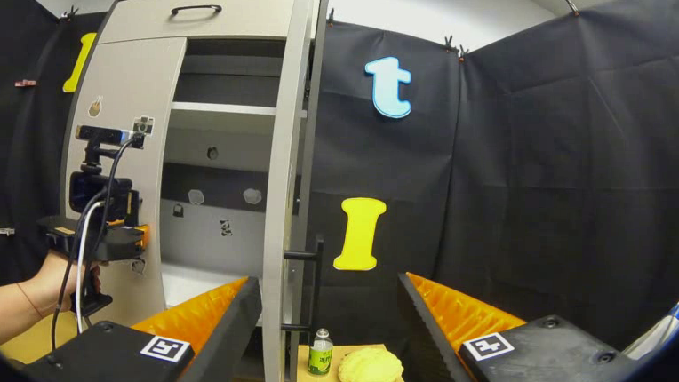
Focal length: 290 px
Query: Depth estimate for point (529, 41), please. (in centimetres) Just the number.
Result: 77.2
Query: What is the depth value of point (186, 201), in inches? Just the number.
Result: 29.5
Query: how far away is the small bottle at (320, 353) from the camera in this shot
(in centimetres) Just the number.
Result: 61.8
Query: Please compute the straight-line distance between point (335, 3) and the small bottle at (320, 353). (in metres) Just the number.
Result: 1.663
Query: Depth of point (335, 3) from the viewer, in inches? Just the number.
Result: 46.3
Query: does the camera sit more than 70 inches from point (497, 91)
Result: No
